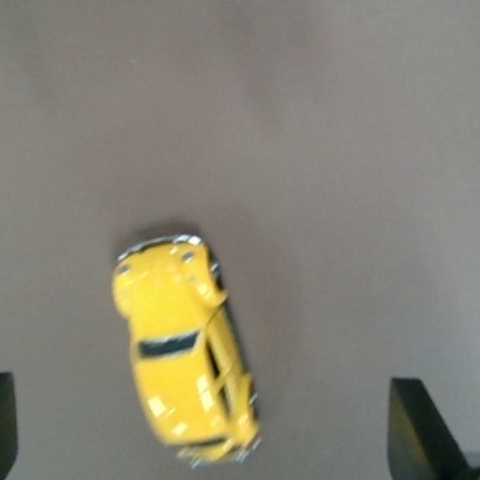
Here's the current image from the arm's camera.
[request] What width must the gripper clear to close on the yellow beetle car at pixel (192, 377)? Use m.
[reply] My estimate is 0.049 m.
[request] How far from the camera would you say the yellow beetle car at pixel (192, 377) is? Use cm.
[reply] Roughly 27.3 cm from the viewpoint.
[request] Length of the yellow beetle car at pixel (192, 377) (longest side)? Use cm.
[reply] close to 10.6 cm
